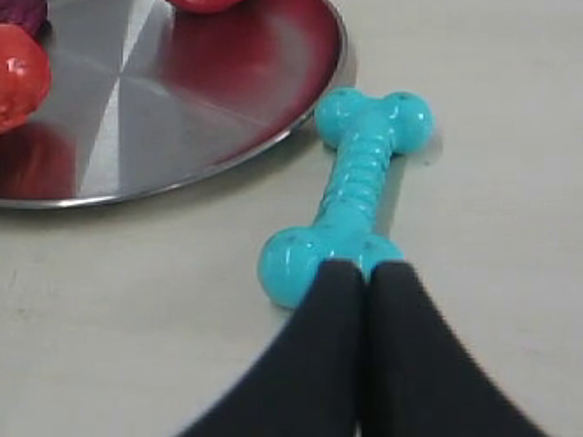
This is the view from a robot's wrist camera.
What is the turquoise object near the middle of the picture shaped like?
Bone
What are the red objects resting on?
A round metal tray
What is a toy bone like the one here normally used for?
For a dog to chew
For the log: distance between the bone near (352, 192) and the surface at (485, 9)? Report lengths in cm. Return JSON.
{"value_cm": 23.3}
